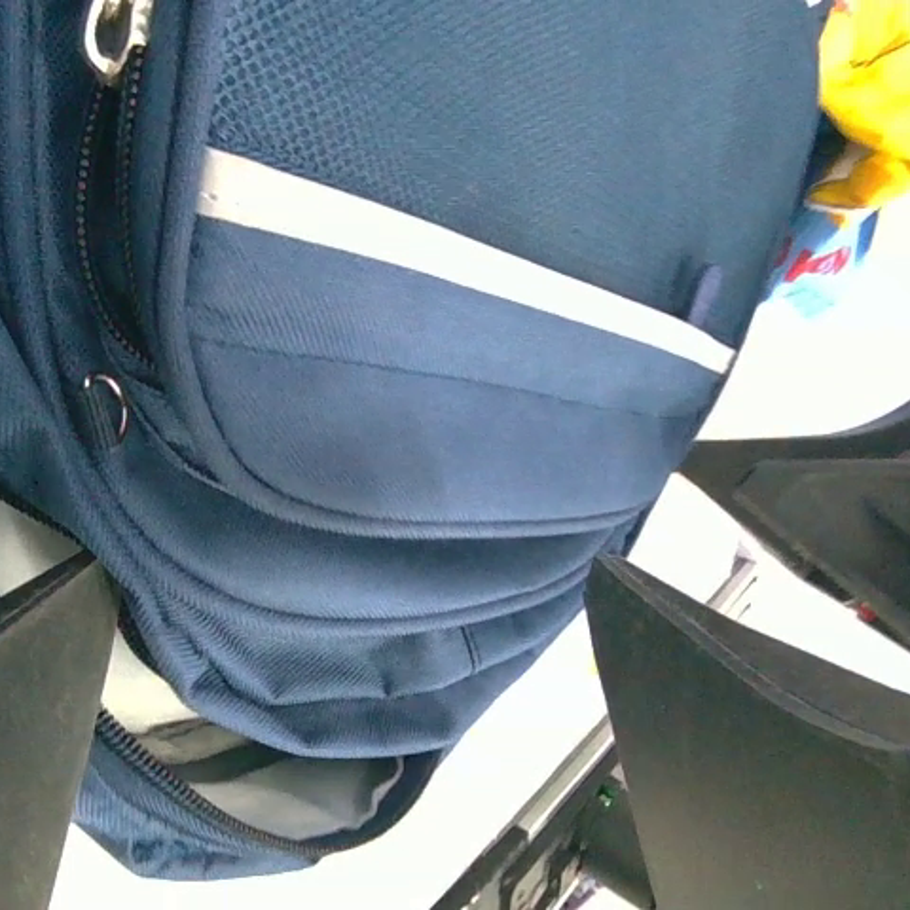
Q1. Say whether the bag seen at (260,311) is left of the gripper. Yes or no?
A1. Yes

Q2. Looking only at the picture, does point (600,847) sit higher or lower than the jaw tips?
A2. Lower

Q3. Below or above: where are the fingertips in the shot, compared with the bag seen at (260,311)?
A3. Below

